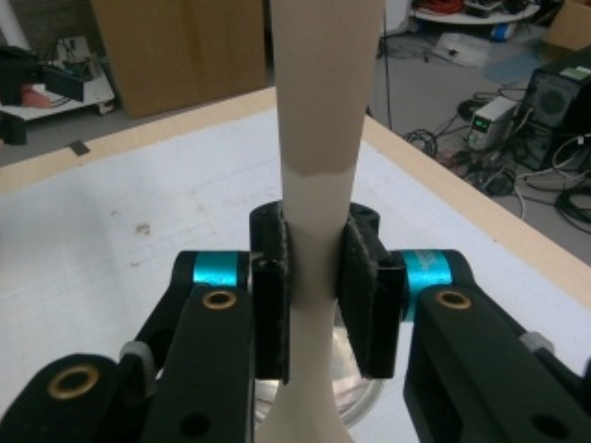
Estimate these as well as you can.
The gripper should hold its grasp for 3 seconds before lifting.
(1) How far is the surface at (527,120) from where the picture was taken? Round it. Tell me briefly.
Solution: 5 feet.
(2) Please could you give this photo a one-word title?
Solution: Gripped
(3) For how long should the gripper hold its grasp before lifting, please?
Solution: 3 seconds
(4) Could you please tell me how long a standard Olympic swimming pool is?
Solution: A standard Olympic swimming pool is 50 metres long.
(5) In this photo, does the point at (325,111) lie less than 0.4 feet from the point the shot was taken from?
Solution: yes
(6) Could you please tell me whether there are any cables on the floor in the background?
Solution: Yes, there are several dark cables lying on the floor.
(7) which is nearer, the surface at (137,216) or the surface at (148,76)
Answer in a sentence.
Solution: That would be the surface at (137,216).
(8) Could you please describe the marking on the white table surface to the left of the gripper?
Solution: Small brownish smudges and faint lines
